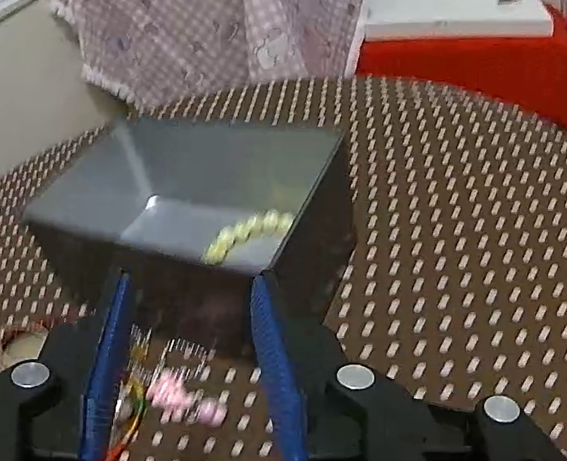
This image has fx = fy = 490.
[request] The spot at pixel (115, 15) vs the spot at pixel (334, 313): is the first one nearer the camera?
[reply] Nope.
[request] Estimate, in the real 3D scene, the distance from the spot at pixel (2, 308) to the spot at pixel (415, 13). Report lengths in inches. Answer in a sentence.
[reply] The estimated distance from the spot at pixel (415, 13) to the spot at pixel (2, 308) is 52.1 inches.
[request] Estimate the camera's range to the spot at pixel (415, 13). Report lengths in inches. Answer in a sentence.
[reply] Seen from the camera, the spot at pixel (415, 13) lies at a depth of 50.2 inches.
[request] Pick the farther one: the spot at pixel (2, 308) or the spot at pixel (486, 4). Answer in a sentence.
[reply] Of the spot at pixel (2, 308) and the spot at pixel (486, 4), the more remote from the camera is the spot at pixel (486, 4).
[request] Camera distance of the spot at pixel (538, 159)? Report lengths in inches. Answer in a sentence.
[reply] The estimated depth of the spot at pixel (538, 159) from the camera is 10.9 inches.
[request] Compute the norm of the vector from the spot at pixel (538, 159) to the spot at pixel (334, 313). Report lengths in inches. Answer in a sentence.
[reply] The direct distance between the spot at pixel (538, 159) and the spot at pixel (334, 313) works out to 6.4 inches.
[request] If I'm looking through this camera, how far away is the spot at pixel (561, 358)? Report lengths in inches. Answer in a sentence.
[reply] The depth of the spot at pixel (561, 358) is 7.3 inches.
